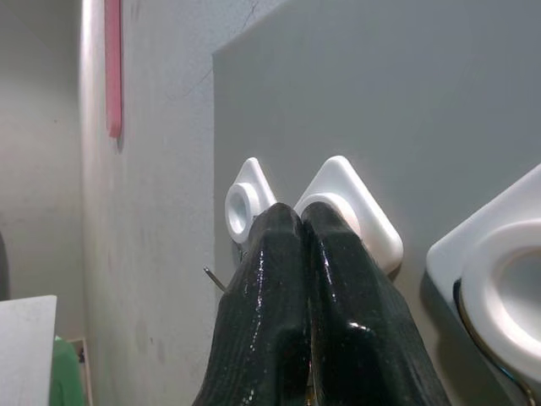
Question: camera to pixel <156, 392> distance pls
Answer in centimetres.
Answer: 37.2

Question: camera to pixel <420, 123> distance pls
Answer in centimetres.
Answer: 9.3

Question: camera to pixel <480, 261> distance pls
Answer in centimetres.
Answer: 7.3

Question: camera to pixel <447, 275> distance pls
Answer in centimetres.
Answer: 8.2

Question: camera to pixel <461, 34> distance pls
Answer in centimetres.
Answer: 8.4

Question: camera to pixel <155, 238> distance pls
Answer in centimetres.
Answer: 36.8

